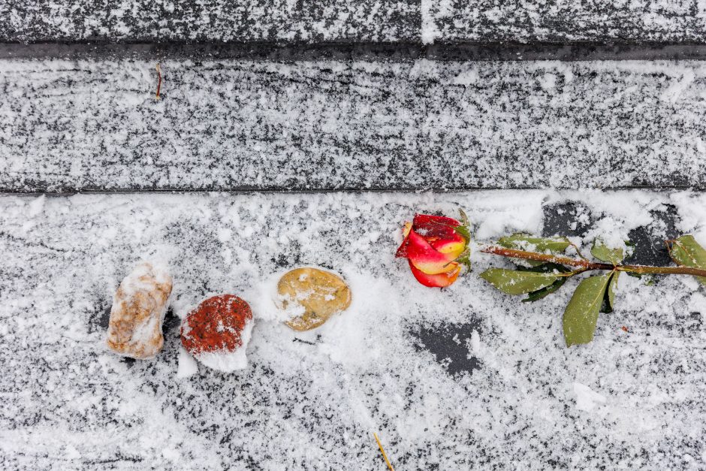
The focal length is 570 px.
depth of the rose at (435, 249)	38.6cm
the broken stone fragment at (140, 312) camera depth	39.8cm
depth at pixel (98, 243)	43.0cm
the green leaf at (517, 280) z-depth	41.0cm
pixel (588, 204) range from camera	43.9cm
pixel (107, 127) depth from viewpoint	42.6cm
distance from the broken stone fragment at (140, 312) to the green leaf at (517, 280)	26.9cm
depth of pixel (585, 101)	43.2cm
